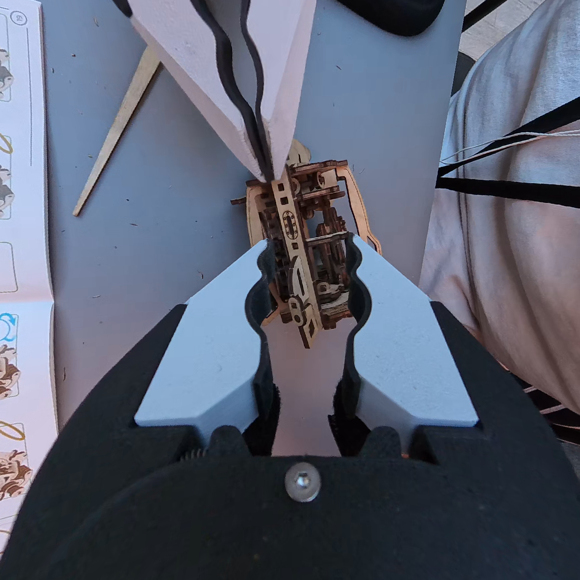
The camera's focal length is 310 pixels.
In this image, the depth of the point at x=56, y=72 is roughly 16.2 cm.
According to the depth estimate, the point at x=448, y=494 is 4.9 cm from the camera.
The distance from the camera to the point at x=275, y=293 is 16.1 cm.
